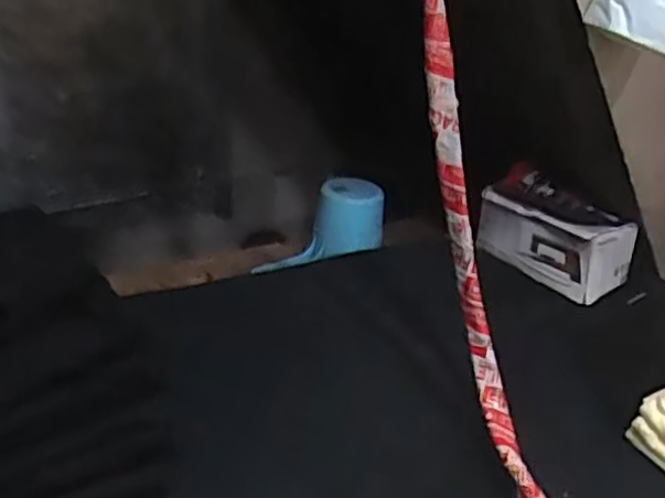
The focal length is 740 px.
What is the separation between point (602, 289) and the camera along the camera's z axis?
1200mm

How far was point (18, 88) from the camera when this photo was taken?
1307 mm

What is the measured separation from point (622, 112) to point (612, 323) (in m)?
0.38

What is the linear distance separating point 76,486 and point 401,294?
0.65 m

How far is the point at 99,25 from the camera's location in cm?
131.9

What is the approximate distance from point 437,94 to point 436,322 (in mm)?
510

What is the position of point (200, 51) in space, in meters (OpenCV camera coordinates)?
(-0.258, -0.385, 1.448)

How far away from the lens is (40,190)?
1.43 metres

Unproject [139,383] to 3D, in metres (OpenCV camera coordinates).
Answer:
(-0.199, 0.139, 0.766)

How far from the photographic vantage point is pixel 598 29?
83.2 cm

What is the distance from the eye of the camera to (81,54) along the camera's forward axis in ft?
4.38

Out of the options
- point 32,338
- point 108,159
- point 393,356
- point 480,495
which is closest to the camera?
point 32,338

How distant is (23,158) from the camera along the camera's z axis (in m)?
1.38

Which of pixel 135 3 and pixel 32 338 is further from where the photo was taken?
pixel 135 3

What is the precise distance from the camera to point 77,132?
1.43m

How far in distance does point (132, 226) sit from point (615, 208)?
1.00m

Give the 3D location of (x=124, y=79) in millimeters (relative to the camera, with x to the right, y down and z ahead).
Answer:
(-393, -319, 1404)

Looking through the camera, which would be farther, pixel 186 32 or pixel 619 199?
pixel 186 32

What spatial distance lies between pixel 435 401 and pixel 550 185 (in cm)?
45.3

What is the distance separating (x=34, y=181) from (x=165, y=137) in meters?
0.28

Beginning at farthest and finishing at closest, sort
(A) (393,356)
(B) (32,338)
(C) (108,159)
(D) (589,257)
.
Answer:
(C) (108,159) → (D) (589,257) → (A) (393,356) → (B) (32,338)

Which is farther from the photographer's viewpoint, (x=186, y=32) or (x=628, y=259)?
(x=186, y=32)

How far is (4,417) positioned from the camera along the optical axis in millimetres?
672
